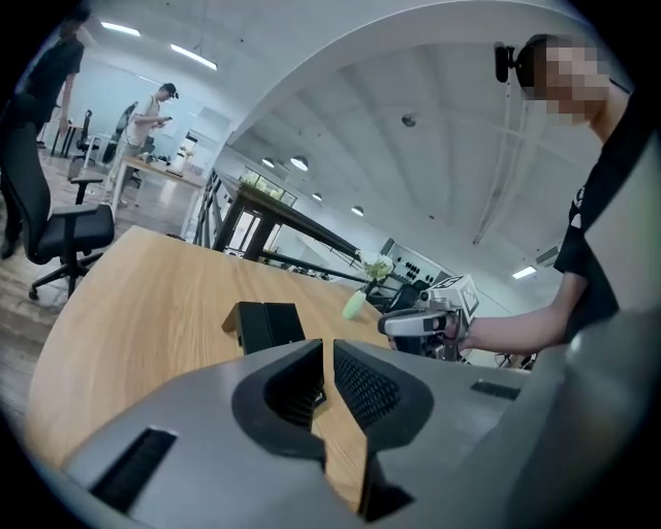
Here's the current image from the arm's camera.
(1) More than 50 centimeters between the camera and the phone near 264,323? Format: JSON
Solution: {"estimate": false}
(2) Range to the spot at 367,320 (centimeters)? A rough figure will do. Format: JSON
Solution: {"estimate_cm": 71}
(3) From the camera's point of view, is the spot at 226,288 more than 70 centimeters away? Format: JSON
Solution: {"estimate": false}
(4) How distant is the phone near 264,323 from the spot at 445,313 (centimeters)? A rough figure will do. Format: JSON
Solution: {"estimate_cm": 29}
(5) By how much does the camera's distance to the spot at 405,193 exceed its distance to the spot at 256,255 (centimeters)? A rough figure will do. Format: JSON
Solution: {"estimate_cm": 374}
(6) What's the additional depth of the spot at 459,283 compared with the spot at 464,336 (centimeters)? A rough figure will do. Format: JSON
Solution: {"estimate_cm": 3}
